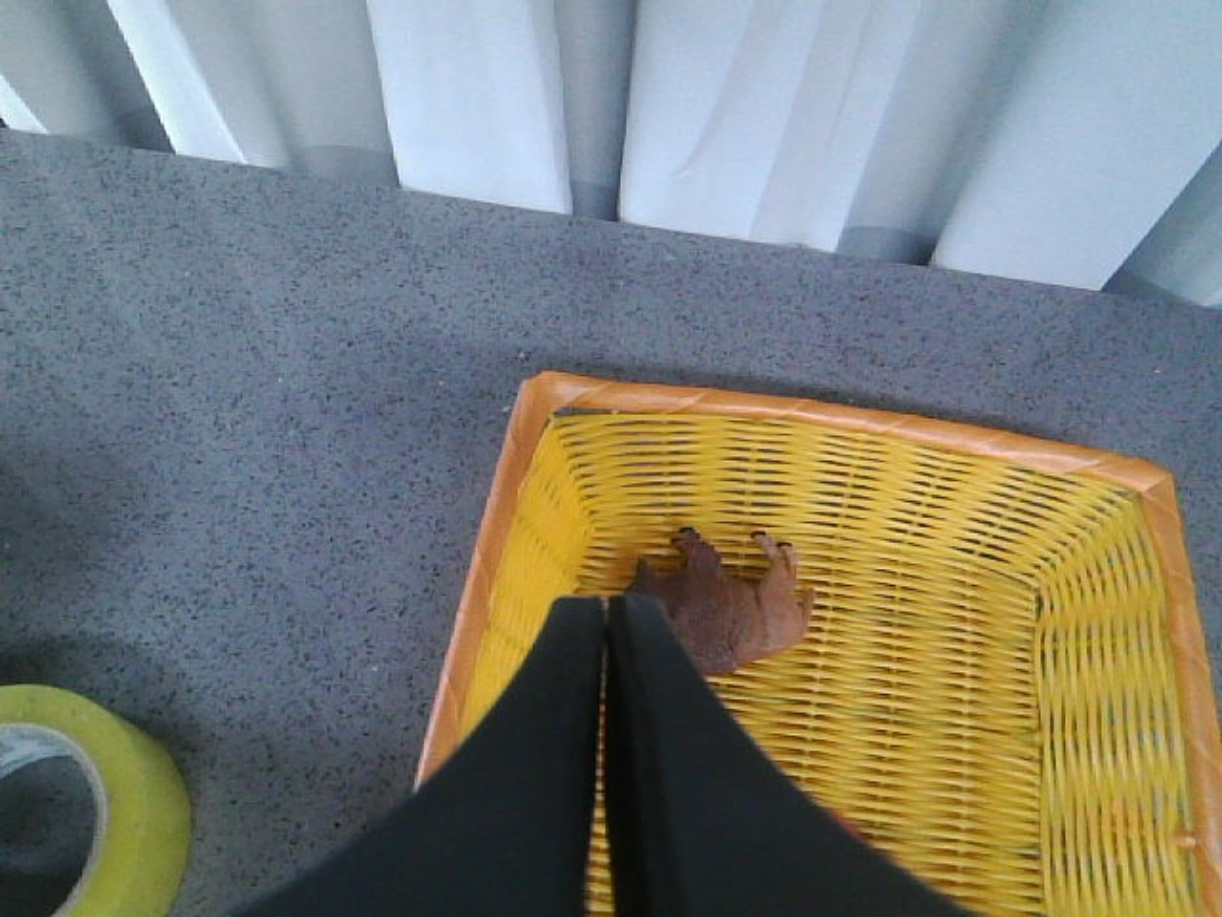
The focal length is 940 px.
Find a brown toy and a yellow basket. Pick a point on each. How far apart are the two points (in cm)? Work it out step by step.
Brown toy: at (732, 621), depth ≈ 40.0 cm
Yellow basket: at (995, 696), depth ≈ 41.2 cm
Gap across the image ≈ 12.0 cm
Depth gap = 41.2 − 40.0 = 1.2 cm
Straight-line distance = √(gap across the image² + depth gap²) = √(12.0² + 1.2²) = 12.1 cm
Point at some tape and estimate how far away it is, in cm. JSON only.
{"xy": [142, 807], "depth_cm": 34.7}
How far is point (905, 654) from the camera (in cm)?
41.9
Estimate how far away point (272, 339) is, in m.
0.495
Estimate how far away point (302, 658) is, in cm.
41.8
